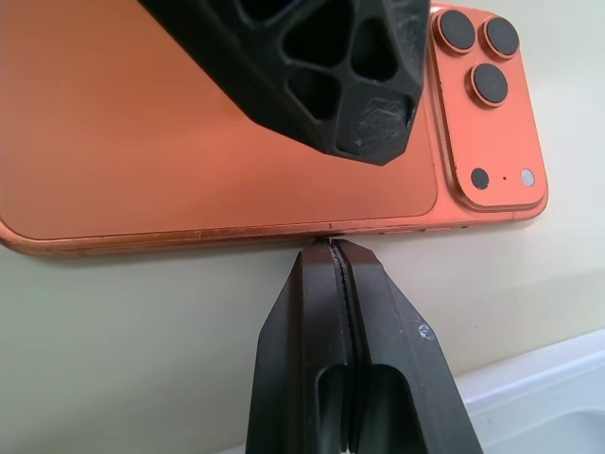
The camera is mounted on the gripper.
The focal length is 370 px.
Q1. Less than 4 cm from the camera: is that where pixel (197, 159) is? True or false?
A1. false

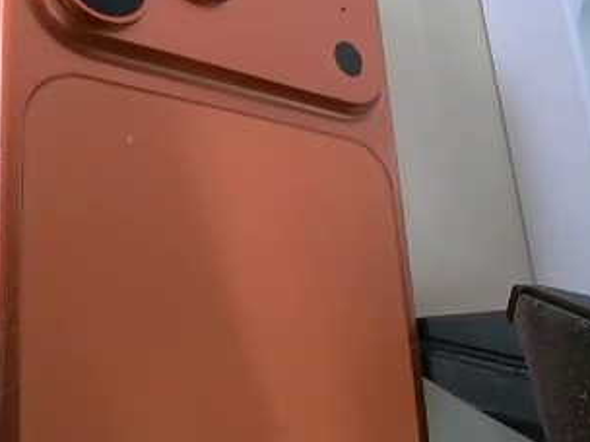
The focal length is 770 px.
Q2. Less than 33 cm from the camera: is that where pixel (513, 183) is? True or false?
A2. true

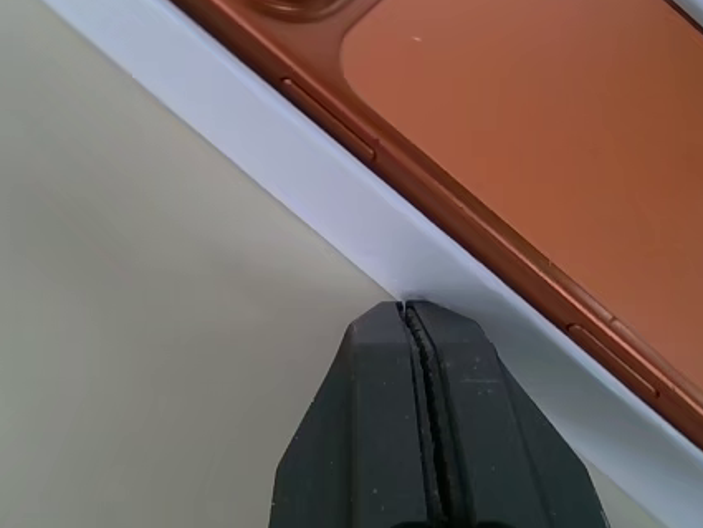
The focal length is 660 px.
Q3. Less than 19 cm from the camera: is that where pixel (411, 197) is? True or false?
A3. true

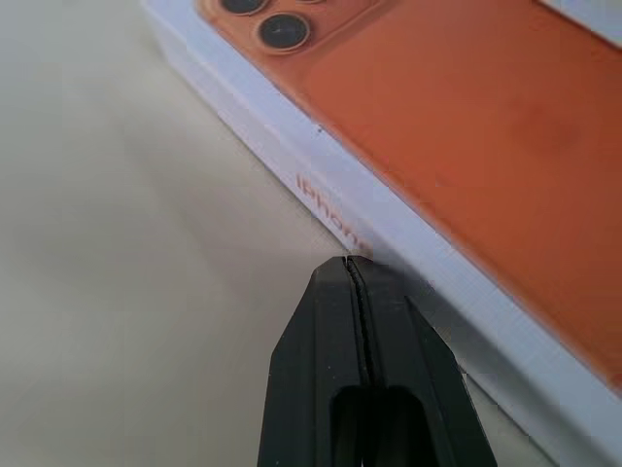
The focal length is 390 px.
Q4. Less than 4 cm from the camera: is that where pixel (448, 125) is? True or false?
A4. false

